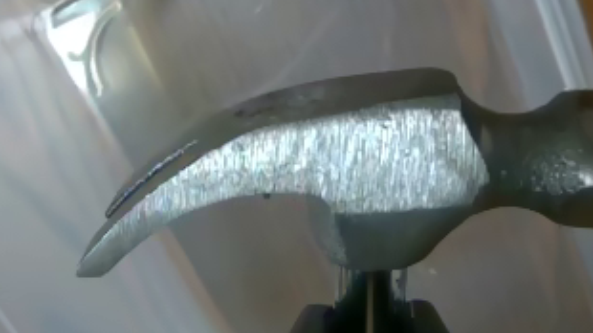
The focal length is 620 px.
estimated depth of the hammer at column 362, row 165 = 0.068 m.
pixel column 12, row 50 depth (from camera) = 0.255 m.
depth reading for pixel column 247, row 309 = 0.293 m.
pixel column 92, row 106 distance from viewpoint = 0.260 m.
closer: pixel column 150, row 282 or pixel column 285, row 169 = Pixel column 285, row 169.
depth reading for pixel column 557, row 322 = 0.270 m.
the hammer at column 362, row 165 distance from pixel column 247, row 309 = 0.235 m.
